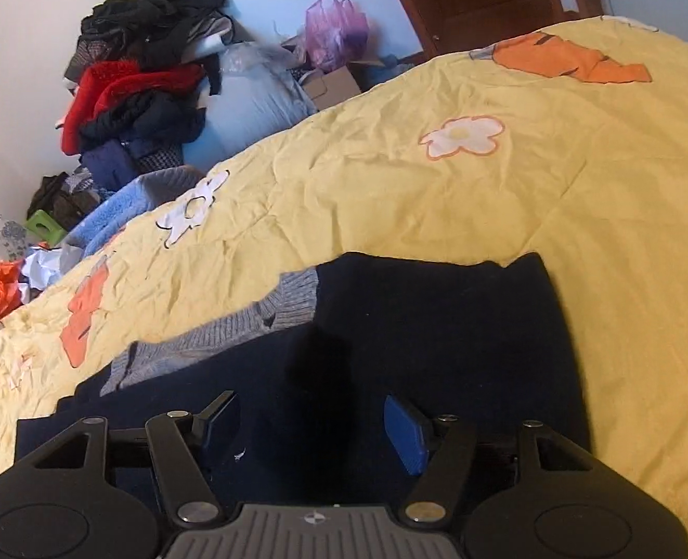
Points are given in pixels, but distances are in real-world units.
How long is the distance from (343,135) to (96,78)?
135.5 centimetres

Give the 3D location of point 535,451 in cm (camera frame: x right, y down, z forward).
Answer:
(4.4, 3.7, 7.3)

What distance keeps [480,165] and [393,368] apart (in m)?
0.149

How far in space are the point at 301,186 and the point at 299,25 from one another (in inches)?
72.13

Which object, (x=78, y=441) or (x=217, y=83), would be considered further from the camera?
(x=217, y=83)

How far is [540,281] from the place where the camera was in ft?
0.483

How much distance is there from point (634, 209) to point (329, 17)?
1.670 meters

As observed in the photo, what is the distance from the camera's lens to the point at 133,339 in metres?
0.305

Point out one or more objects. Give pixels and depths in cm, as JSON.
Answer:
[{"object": "grey ribbed strip", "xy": [224, 335], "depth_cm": 24.6}, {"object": "pink bag", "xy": [334, 28], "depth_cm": 143.4}, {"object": "yellow bedspread", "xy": [422, 210], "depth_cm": 23.5}]

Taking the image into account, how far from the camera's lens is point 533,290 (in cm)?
14.7

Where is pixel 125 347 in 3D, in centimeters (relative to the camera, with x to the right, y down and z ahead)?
(-19.5, 5.8, 30.4)

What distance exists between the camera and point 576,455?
0.232 ft

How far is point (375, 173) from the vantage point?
0.919 ft

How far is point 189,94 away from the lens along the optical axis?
4.471ft

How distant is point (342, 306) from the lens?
204mm

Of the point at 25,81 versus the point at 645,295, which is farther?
the point at 25,81

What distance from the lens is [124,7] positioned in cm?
118.6

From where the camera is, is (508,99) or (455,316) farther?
(508,99)
